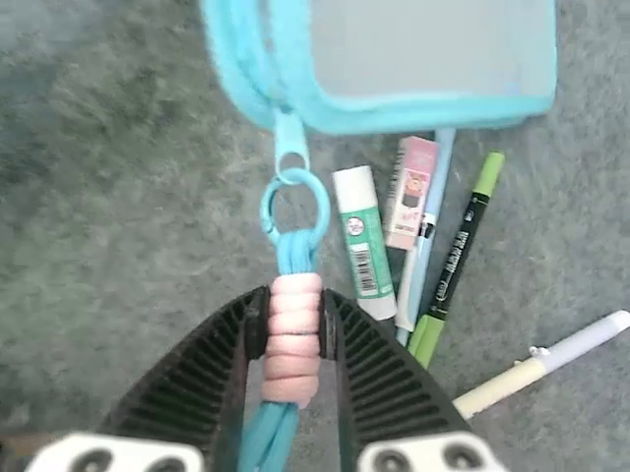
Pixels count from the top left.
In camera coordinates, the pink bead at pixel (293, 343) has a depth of 124 mm.
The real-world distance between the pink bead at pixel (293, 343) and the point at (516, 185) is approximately 194 mm.
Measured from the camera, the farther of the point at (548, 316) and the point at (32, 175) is the point at (548, 316).
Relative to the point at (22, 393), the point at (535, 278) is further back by 54 mm.
